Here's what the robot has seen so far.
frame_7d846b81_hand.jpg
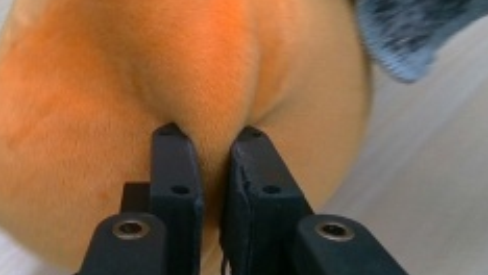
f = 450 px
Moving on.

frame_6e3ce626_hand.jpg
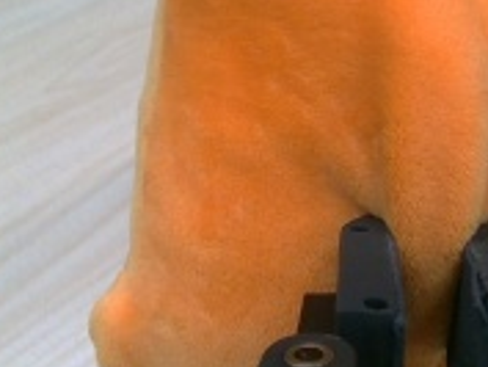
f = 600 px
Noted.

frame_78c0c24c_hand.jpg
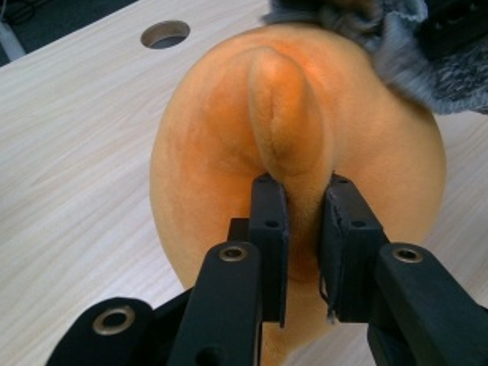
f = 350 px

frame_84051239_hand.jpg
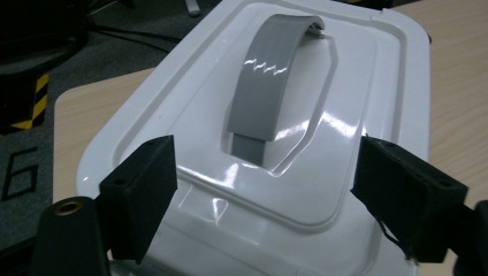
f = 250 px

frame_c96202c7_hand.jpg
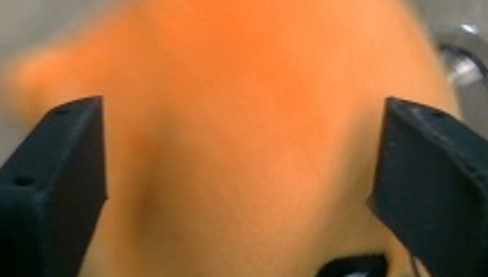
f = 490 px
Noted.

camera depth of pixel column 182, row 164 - 148 millimeters
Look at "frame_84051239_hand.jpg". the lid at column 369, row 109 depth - 154 millimeters
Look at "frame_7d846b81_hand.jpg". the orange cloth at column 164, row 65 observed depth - 91 millimeters
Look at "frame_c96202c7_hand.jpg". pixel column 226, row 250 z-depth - 144 millimeters
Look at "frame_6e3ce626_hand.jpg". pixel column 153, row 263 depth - 100 millimeters
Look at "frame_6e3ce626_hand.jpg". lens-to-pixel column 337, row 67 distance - 90 millimeters
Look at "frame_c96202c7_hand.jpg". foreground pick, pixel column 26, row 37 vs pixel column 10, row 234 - pixel column 10, row 234
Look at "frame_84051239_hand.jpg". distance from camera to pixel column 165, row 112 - 153 millimeters
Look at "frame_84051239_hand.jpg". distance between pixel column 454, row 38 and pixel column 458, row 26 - 40 millimeters
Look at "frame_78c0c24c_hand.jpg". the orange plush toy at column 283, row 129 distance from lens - 86 millimeters
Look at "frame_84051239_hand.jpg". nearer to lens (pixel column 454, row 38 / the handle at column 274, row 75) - the handle at column 274, row 75
